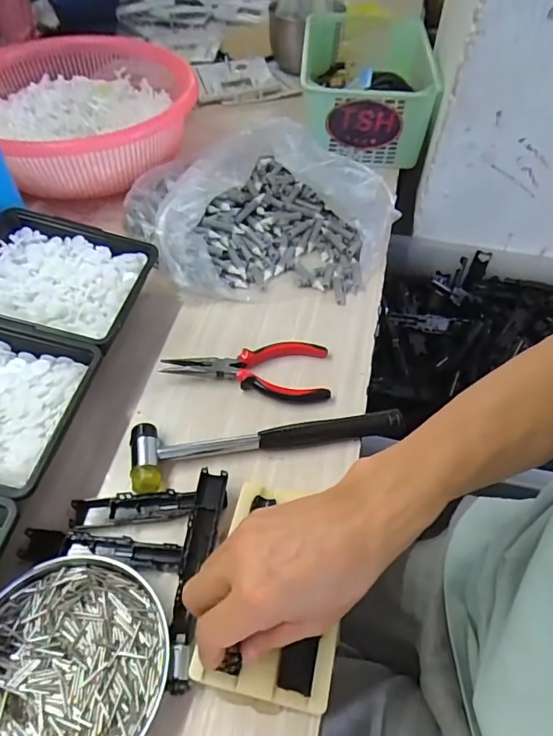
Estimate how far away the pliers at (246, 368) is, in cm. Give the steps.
Edges: (162, 360), (323, 359)
Actual size across the view: about 15.6 cm
Size in the image = sqrt((323 - 162)^2 + (360 - 359)^2) = 161 px
Focal length: about 490 px
Distance from the camera = focal length * actual size / size in the image = 490 * 15.6 / 161 = 47.5 cm
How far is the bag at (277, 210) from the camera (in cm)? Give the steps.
Edges: (123, 210), (397, 210)
Actual size across the view: about 30.8 cm
Size in the image = 397 - 123 = 274 px
Distance from the camera = focal length * actual size / size in the image = 490 * 30.8 / 274 = 55.1 cm
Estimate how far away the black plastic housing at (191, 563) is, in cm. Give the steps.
Edges: (215, 474), (169, 692)
Actual size across the view: about 16.2 cm
Size in the image = sqrt((215 - 169)^2 + (692 - 474)^2) = 223 px
Distance from the camera = focal length * actual size / size in the image = 490 * 16.2 / 223 = 35.6 cm
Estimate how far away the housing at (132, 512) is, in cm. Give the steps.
Edges: (69, 518), (194, 504)
Actual size across the view: about 10.0 cm
Size in the image = sqrt((194 - 69)^2 + (518 - 504)^2) = 126 px
Distance from the camera = focal length * actual size / size in the image = 490 * 10.0 / 126 = 38.9 cm
